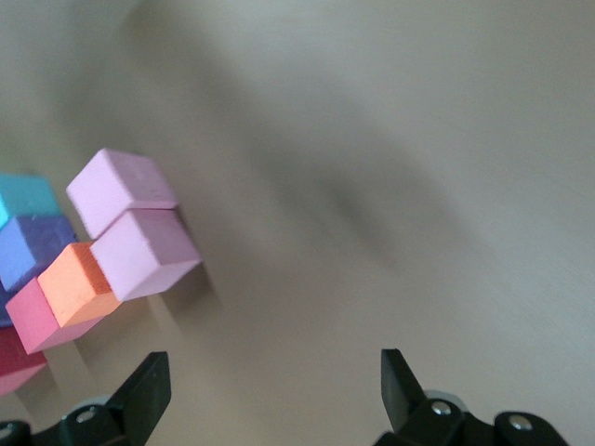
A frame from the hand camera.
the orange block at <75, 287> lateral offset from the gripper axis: 0.202 meters to the left
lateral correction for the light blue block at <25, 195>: left
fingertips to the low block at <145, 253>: 0.196 meters
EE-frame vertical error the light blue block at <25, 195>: 0.064 meters up
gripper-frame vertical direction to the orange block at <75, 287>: down
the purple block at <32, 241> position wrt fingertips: 0.269 meters to the left, 0.017 meters up, 0.218 meters forward
